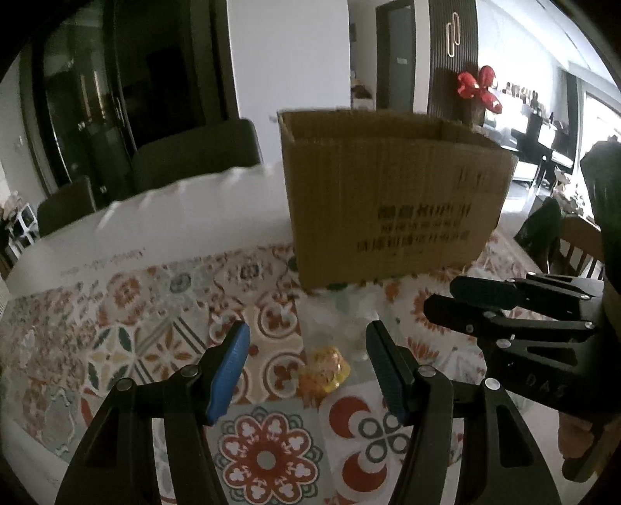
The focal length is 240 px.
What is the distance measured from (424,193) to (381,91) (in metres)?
3.460

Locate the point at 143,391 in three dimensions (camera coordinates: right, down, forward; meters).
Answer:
(-0.059, 0.046, 0.062)

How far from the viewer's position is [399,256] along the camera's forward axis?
0.226 m

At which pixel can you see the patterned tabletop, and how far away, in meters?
(128, 330), 0.213 meters

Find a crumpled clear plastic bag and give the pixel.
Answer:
[342,314]

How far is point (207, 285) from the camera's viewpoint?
26.0 centimetres

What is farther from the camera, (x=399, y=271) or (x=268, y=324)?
(x=399, y=271)

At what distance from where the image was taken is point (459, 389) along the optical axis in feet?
0.211

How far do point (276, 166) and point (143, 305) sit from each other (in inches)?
15.37

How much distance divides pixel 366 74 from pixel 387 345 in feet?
12.746

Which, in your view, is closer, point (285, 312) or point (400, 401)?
point (400, 401)

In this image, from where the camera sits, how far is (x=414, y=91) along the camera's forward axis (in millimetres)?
1865

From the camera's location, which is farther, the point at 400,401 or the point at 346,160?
the point at 346,160

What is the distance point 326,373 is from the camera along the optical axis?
168mm

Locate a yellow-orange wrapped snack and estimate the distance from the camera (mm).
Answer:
[324, 367], 171 mm

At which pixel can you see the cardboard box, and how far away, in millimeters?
[392,194], 173 millimeters

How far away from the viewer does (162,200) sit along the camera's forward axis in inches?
17.18

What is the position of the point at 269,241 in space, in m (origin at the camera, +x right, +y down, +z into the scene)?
(-0.051, -0.029, 0.309)

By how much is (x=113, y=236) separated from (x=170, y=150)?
27.6cm

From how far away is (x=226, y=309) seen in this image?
236 millimetres

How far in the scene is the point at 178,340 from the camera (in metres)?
0.208
